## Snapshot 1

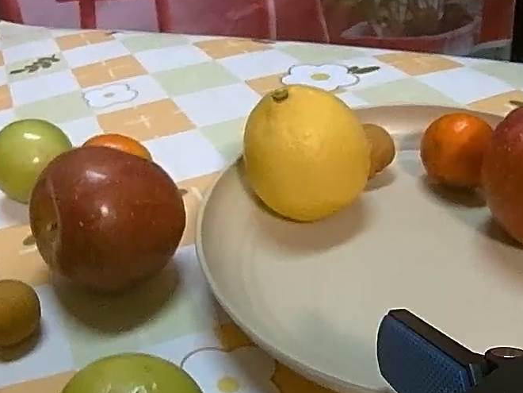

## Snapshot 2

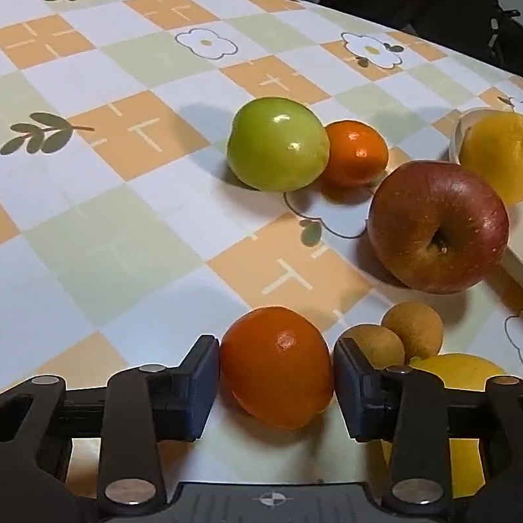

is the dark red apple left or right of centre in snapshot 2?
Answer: Right
